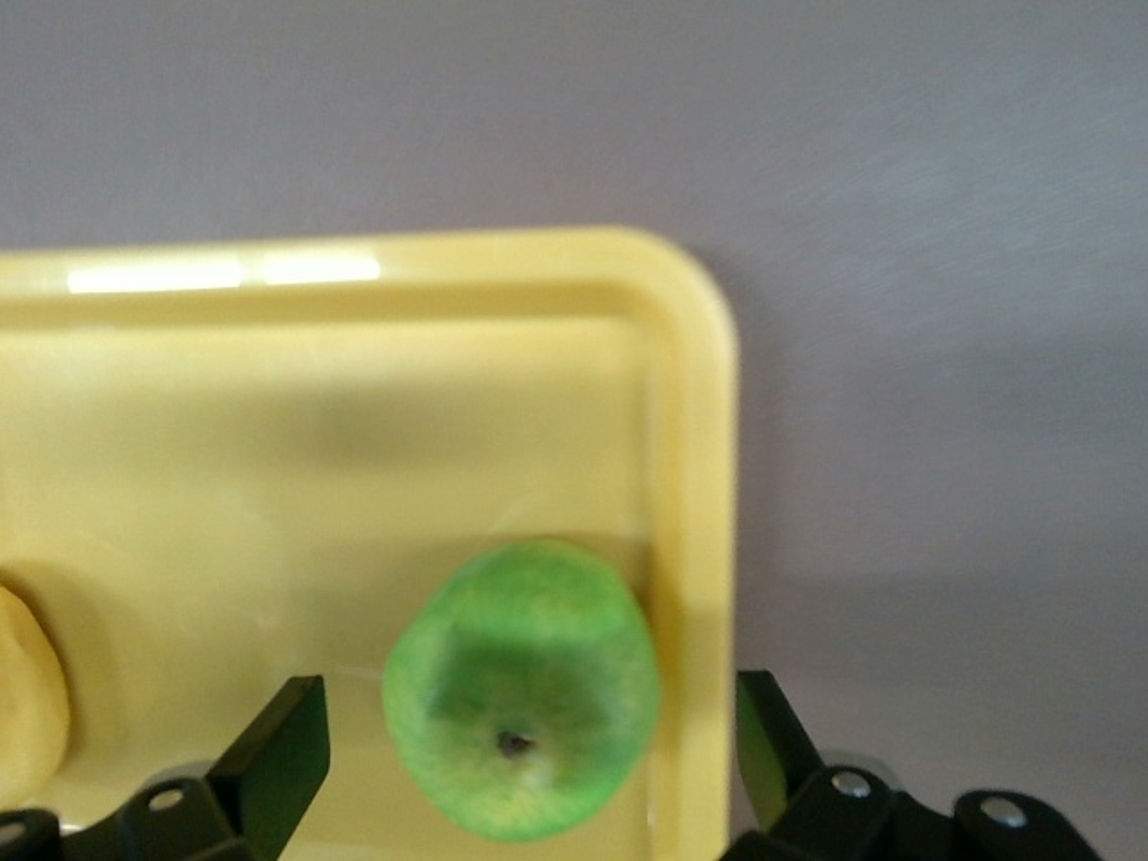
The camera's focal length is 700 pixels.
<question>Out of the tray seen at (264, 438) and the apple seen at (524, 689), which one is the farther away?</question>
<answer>The tray</answer>
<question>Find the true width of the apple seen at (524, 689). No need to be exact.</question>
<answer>Approx. 3 inches</answer>
